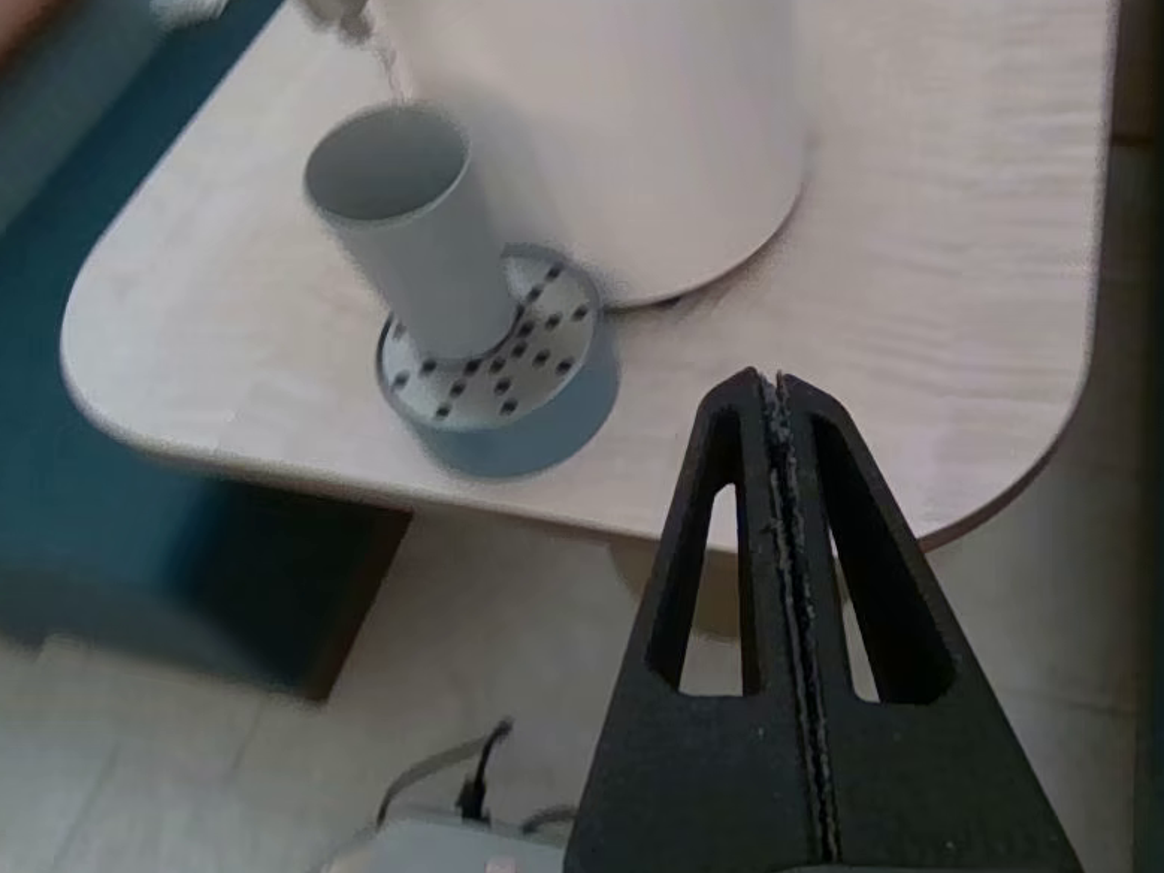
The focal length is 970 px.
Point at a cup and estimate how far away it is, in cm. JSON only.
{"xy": [393, 186], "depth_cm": 45.5}
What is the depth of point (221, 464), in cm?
53.9
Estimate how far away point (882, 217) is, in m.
0.556
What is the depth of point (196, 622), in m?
0.968
